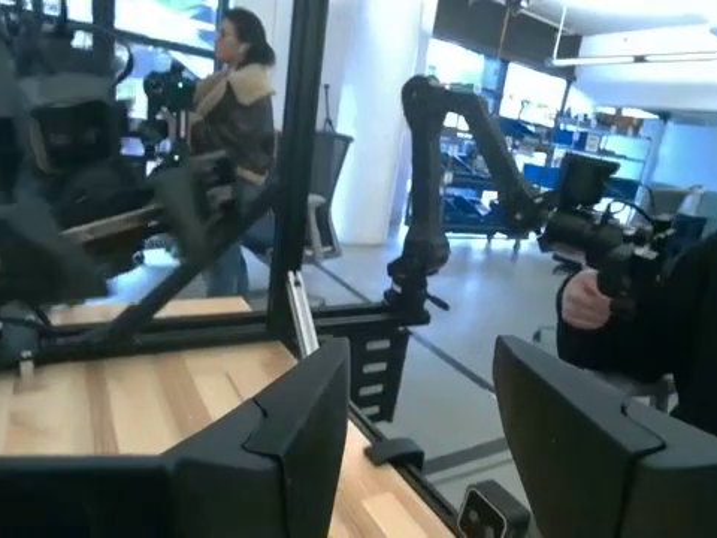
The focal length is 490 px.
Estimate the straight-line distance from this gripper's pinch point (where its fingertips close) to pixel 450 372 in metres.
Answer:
2.560

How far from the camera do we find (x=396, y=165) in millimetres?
4598

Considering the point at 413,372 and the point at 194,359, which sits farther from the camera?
the point at 413,372

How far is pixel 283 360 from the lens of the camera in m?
0.664

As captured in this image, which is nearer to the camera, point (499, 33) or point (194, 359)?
point (194, 359)

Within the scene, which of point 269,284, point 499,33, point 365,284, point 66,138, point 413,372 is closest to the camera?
point 66,138

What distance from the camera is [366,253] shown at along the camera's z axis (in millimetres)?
4514

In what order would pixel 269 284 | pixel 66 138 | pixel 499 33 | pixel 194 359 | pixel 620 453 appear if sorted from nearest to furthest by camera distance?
pixel 620 453 < pixel 66 138 < pixel 194 359 < pixel 269 284 < pixel 499 33

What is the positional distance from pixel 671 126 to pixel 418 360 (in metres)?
3.793

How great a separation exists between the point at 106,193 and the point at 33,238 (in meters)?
0.061

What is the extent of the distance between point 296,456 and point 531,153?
18.173ft

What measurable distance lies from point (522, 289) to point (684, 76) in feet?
8.319

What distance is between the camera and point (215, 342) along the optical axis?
2.232ft

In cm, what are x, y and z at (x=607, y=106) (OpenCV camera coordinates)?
(256.4, -167.0, 483.6)

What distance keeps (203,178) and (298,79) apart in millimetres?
344

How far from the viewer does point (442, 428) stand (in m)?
2.050

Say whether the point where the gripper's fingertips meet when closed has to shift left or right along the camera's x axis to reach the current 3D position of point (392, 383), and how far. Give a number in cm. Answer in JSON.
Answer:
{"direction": "right", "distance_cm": 4.4}

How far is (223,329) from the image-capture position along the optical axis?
2.306ft

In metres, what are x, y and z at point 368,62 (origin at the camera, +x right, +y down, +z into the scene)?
(0.091, -1.809, 4.237)

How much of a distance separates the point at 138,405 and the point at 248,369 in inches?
5.55

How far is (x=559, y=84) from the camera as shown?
4940 millimetres

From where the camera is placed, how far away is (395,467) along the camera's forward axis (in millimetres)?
478

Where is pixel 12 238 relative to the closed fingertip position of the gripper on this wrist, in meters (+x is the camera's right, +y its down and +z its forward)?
(-0.200, -0.036, 0.157)

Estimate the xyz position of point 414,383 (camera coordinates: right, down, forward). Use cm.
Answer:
(28.3, 57.3, 240.8)

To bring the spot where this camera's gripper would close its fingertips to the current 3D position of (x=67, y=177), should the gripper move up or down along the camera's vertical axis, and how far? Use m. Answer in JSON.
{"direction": "up", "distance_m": 0.077}

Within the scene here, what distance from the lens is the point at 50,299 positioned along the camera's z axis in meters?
0.283

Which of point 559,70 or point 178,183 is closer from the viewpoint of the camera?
point 178,183
